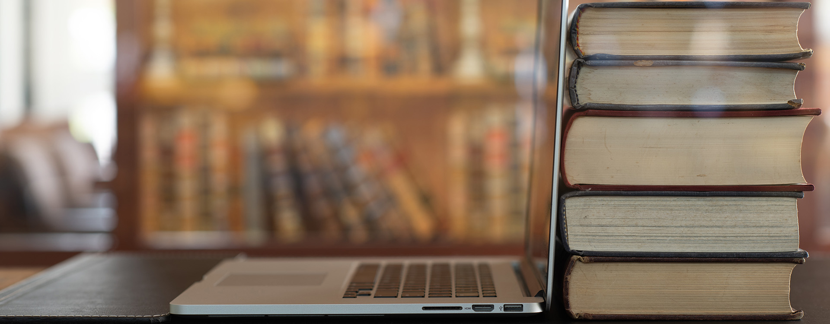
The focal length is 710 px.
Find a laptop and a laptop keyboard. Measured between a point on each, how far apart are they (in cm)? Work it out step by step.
Laptop: pixel (379, 284), depth ~ 45.2 cm
Laptop keyboard: pixel (421, 280), depth ~ 46.2 cm
Offset in the image plane ~ 2.6 cm
Depth offset = 46.2 - 45.2 = 1.0 cm
Distance = sqrt(offset in the image plane**2 + depth offset**2) = sqrt(2.6**2 + 1.0**2) = 2.8 cm
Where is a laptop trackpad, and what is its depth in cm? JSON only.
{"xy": [273, 279], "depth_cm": 48.0}
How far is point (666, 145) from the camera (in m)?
0.41
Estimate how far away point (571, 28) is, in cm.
40.3
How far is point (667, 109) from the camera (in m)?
0.40
